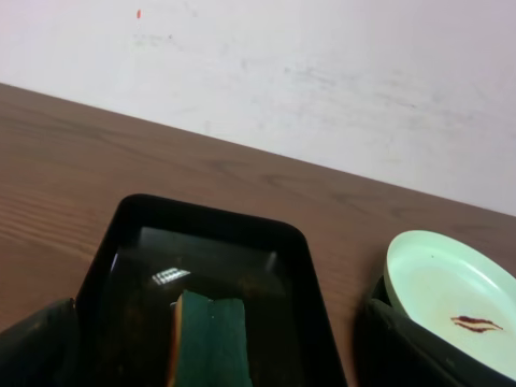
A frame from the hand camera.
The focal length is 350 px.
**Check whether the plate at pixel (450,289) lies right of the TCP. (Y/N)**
Y

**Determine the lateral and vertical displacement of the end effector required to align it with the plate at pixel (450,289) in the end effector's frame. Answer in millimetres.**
To center the plate at pixel (450,289) on the tool axis, the gripper moves 246 millimetres right and 180 millimetres down.

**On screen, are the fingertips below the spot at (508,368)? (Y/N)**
N.

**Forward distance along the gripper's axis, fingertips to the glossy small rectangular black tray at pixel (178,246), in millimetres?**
That'd be 226 millimetres.

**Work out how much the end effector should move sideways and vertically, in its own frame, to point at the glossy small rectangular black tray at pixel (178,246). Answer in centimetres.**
Move the gripper 4.1 centimetres left and 13.3 centimetres down.

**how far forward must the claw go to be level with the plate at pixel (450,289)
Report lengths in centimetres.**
21.5 centimetres in the pointing direction.

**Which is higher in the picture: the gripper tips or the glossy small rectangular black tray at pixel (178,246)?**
The glossy small rectangular black tray at pixel (178,246) is higher in the picture.

